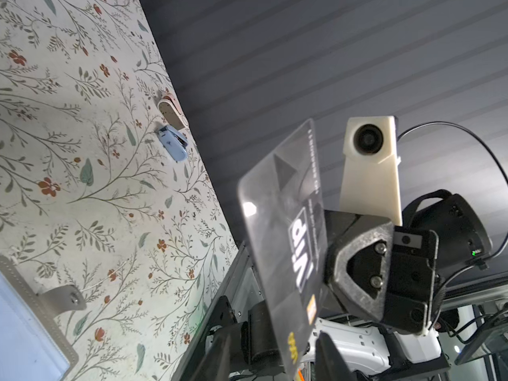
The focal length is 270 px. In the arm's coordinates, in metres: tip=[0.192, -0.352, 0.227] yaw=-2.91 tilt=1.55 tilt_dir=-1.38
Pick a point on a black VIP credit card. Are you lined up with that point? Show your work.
Black VIP credit card: pixel (280, 188)
Going straight down, the gripper lands at: (268, 351)
Gap right in the image ~ -0.047 m, ignoring height (the point only appears right of the landing spot because of the viewpoint)
Gap up in the image ~ 0.016 m
Image right, in the arm's axes = (cos(yaw), sin(yaw)) = (cos(-2.91), sin(-2.91)) = (-0.973, -0.230)
Image up, in the arm's axes = (-sin(yaw), cos(yaw)) = (0.230, -0.973)
Move = gap right * image right + gap up * image up = -0.047 * (-0.973, -0.230) + 0.016 * (0.230, -0.973) = (0.049, -0.005) m
New position = tip + move = (0.192, -0.352) + (0.049, -0.005) = (0.241, -0.357) m
Distance to move = sqrt(0.049**2 + (-0.005)**2) = 0.049 m
Lined up (within 0.02 m)? 0.049 >= 0.02, so no
